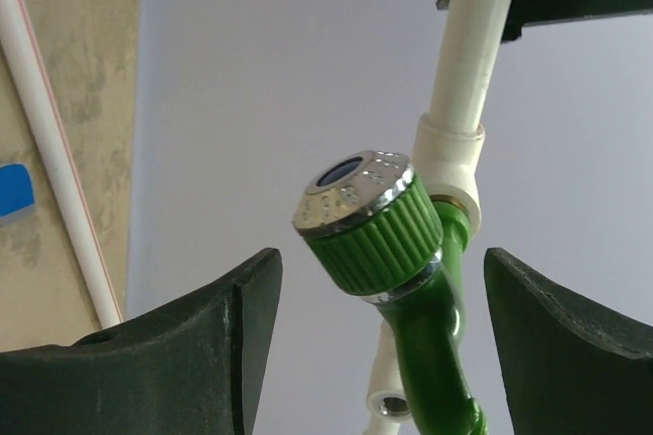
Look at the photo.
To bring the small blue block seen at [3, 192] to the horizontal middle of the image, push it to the right.
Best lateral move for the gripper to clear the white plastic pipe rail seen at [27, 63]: right.
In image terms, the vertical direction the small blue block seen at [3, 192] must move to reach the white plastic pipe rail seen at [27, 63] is up.
